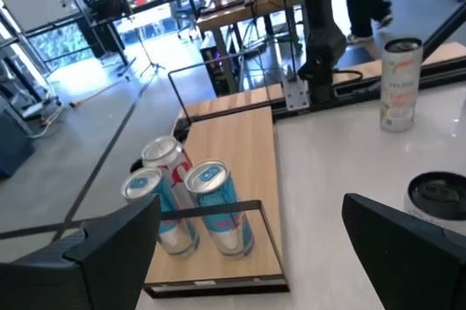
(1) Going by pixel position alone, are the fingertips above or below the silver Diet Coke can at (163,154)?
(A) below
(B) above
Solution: (A)
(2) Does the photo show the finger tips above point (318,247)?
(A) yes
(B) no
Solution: (A)
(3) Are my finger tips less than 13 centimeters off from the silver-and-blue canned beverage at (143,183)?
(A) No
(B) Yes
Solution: (A)
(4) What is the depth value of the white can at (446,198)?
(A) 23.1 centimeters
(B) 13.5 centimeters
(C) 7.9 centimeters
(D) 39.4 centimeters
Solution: (A)
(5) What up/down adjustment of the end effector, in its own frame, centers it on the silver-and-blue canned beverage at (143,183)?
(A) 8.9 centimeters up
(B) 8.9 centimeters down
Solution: (B)
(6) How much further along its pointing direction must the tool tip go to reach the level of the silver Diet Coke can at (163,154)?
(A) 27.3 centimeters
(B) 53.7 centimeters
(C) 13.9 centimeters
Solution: (A)
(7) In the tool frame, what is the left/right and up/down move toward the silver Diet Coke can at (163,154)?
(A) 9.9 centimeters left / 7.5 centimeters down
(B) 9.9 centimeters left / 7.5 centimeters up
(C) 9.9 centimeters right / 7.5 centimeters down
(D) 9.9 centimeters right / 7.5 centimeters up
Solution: (A)
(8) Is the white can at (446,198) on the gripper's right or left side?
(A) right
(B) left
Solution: (A)
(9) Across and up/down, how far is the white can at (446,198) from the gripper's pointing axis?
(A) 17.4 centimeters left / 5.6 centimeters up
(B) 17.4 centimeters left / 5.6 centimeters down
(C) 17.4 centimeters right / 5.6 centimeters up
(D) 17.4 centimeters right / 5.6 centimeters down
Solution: (D)
